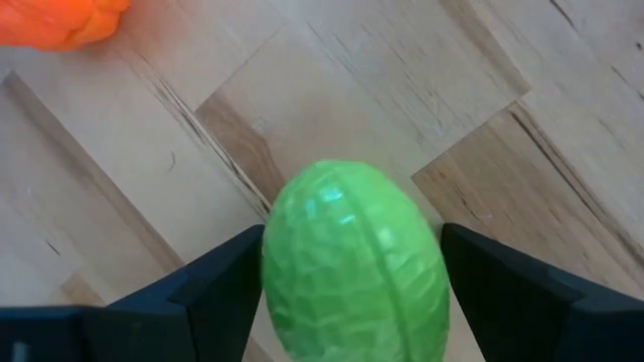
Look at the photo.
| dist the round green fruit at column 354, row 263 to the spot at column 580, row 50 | 8.5 cm. |
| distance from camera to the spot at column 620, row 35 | 8.7 cm. |
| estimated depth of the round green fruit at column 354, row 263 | 7.9 cm. |
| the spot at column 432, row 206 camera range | 10.5 cm. |
